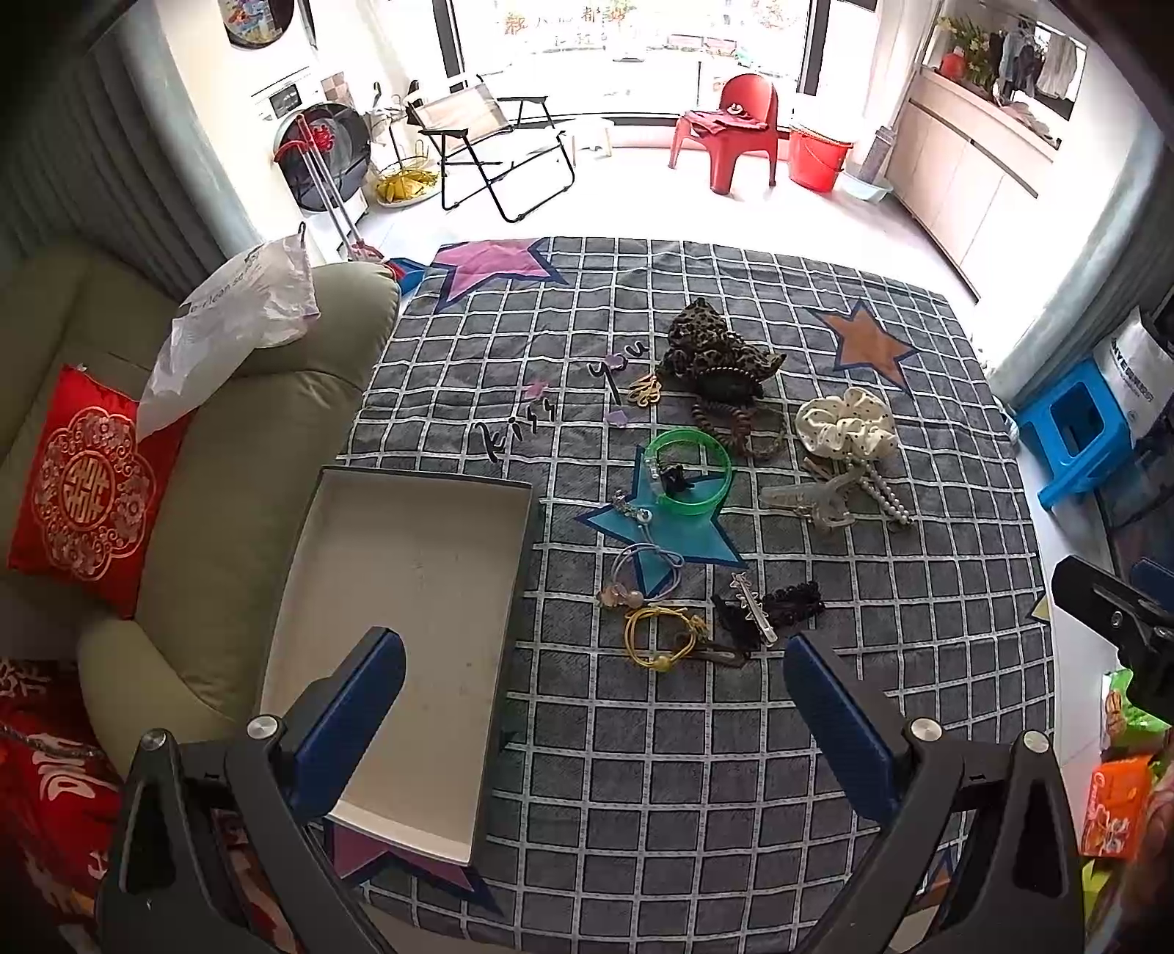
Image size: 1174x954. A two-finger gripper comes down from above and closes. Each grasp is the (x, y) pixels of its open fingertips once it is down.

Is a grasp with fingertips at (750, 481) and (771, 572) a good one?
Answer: No

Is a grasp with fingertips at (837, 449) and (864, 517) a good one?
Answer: No

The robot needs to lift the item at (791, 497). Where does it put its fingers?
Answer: [[812, 480], [837, 550]]

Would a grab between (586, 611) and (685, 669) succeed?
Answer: Yes

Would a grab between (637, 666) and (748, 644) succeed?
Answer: No

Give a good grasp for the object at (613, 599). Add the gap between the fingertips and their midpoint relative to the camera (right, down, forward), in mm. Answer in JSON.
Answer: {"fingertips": [[638, 580], [650, 689]], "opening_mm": 84, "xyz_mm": [39, 98, 325]}

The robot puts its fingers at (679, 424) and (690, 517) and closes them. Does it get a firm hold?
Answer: Yes

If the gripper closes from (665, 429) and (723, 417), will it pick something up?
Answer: No

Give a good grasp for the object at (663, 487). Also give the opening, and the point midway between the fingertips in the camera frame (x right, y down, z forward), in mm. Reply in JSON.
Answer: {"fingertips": [[656, 432], [734, 495]], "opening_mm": 90, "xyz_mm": [88, -33, 382]}

